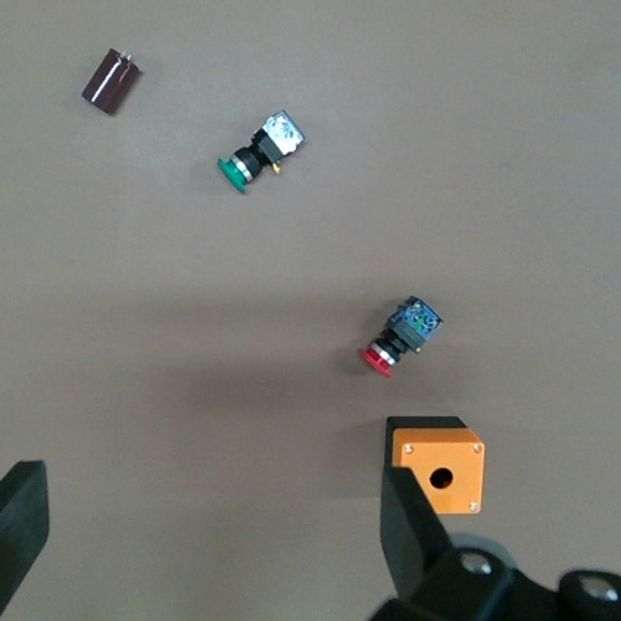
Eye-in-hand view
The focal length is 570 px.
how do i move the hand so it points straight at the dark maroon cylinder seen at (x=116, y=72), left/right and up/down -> Left: 11.1 cm, up: 19.5 cm
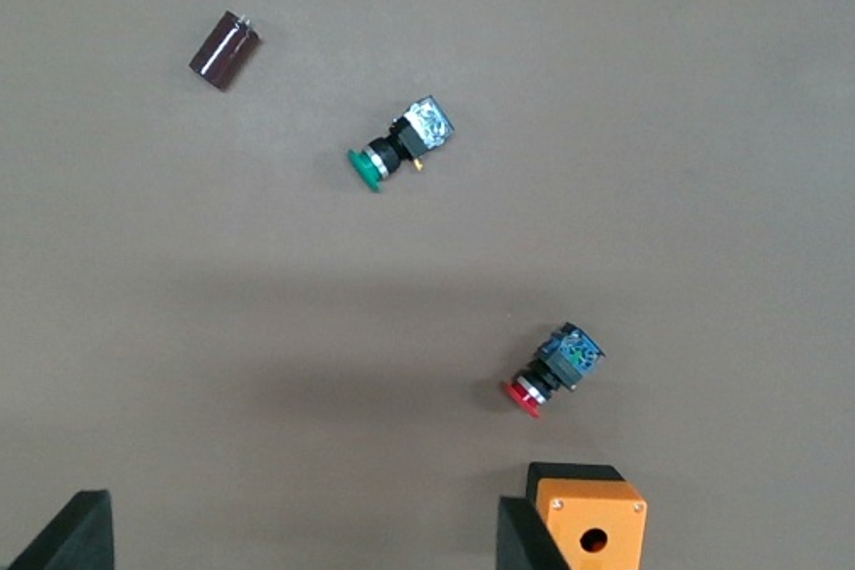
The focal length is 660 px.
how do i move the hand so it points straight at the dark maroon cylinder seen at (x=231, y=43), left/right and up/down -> Left: 7.7 cm, up: 19.1 cm
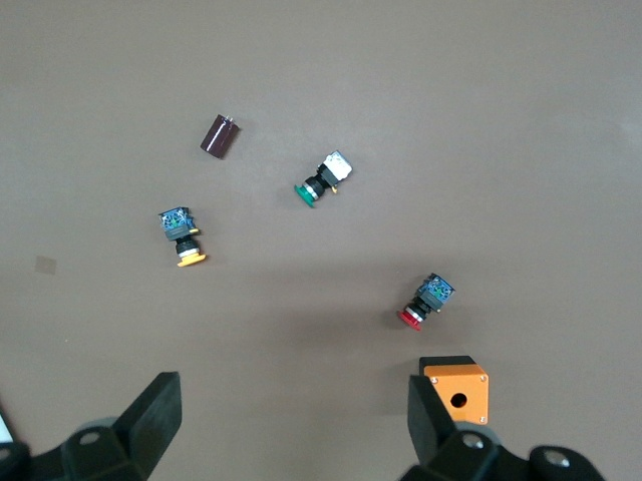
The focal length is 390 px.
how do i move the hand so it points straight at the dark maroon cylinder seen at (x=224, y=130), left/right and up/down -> Left: 11.7 cm, up: 16.6 cm
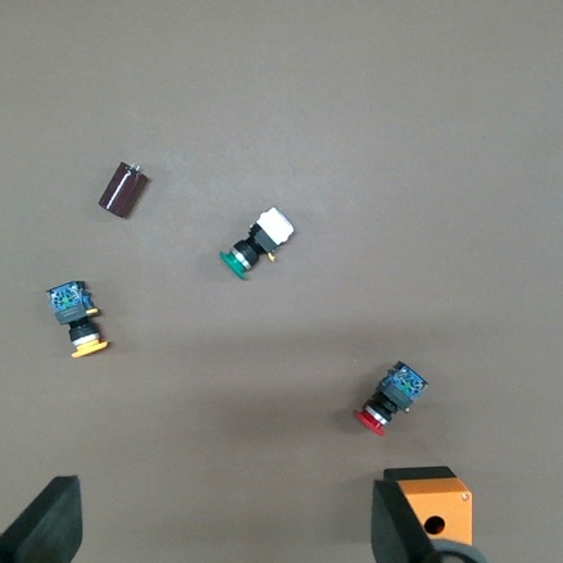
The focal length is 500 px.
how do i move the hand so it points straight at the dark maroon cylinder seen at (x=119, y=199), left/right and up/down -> Left: 13.5 cm, up: 13.3 cm
